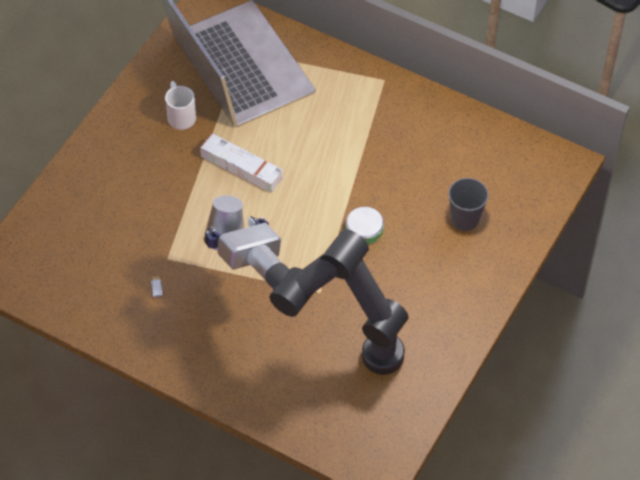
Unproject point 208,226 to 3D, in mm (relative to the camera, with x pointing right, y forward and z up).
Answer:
(-238, 3945, 29)

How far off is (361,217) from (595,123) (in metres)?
0.612

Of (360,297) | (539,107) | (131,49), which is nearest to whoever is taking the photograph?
(360,297)

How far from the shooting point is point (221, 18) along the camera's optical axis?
4493 mm

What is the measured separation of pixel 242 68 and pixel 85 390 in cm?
95.0

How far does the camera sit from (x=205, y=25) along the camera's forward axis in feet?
14.699

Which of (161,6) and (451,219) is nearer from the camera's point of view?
(451,219)

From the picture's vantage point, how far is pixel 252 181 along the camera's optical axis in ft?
13.873

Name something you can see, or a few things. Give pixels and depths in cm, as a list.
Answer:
- laptop (241, 61): 441.8 cm
- mug (180, 107): 435.2 cm

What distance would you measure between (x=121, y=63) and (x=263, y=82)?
104.3cm

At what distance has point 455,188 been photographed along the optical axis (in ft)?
13.552

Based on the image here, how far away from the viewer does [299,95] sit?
4.362 metres

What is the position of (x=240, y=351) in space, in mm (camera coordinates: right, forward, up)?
(-172, 3989, -241)

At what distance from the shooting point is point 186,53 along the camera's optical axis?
4.421m

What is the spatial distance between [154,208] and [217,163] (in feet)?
0.607

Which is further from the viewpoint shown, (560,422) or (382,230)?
(560,422)

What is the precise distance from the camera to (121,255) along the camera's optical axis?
412.4cm

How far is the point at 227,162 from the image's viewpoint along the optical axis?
4.228m
